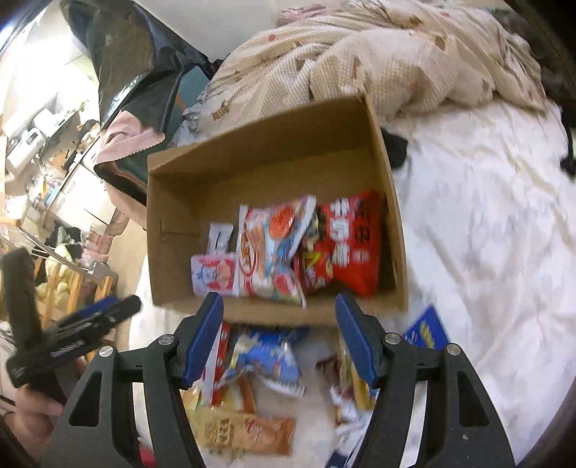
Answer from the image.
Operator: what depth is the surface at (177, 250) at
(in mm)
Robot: 294 millimetres
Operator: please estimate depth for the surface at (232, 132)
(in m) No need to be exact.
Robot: 0.20 metres
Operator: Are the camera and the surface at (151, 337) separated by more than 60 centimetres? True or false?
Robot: false
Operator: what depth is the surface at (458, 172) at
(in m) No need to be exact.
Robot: 0.22 metres
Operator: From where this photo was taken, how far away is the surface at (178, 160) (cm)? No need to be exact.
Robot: 24 centimetres
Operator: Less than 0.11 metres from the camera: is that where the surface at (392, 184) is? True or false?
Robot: false
